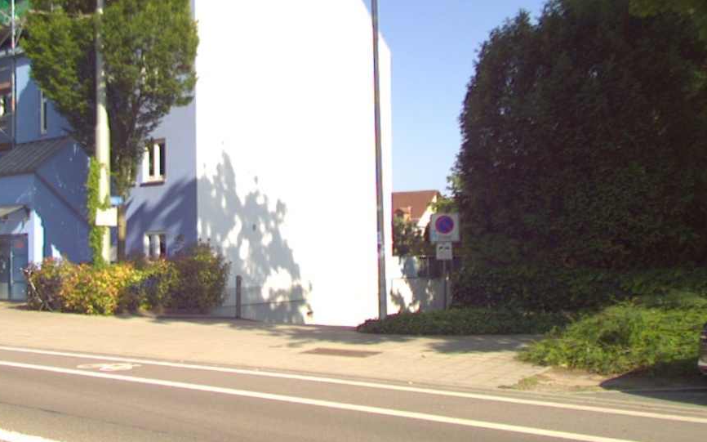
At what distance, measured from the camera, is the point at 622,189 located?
50.6ft

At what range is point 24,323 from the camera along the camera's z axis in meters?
18.9

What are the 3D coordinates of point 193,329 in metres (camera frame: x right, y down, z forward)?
(-3.53, 2.33, 17.57)

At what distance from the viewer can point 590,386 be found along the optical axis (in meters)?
10.5

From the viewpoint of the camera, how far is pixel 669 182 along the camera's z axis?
15605mm

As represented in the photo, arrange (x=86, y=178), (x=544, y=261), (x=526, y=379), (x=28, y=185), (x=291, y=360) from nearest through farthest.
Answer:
1. (x=526, y=379)
2. (x=291, y=360)
3. (x=544, y=261)
4. (x=28, y=185)
5. (x=86, y=178)

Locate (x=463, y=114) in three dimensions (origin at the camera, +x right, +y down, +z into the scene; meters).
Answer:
(2.24, -2.18, 18.17)

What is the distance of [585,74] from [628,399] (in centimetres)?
796

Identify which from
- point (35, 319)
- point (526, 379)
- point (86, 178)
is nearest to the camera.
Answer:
point (526, 379)

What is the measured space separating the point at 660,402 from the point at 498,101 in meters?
8.44

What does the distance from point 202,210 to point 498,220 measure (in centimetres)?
974

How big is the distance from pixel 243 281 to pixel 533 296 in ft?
34.7

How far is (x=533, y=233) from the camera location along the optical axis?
16432 millimetres

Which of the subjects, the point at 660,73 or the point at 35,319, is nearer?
the point at 660,73

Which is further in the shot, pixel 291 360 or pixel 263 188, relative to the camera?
pixel 263 188

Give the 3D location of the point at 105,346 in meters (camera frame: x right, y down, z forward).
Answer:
(-4.72, 2.32, 14.99)

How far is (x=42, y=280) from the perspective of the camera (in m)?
20.4

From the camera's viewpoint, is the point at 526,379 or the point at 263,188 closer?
the point at 526,379

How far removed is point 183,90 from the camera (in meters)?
20.6

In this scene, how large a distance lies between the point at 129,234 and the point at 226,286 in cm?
351

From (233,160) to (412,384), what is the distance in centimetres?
1503

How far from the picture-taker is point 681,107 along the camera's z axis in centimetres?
1544

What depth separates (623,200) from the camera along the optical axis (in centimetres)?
1543
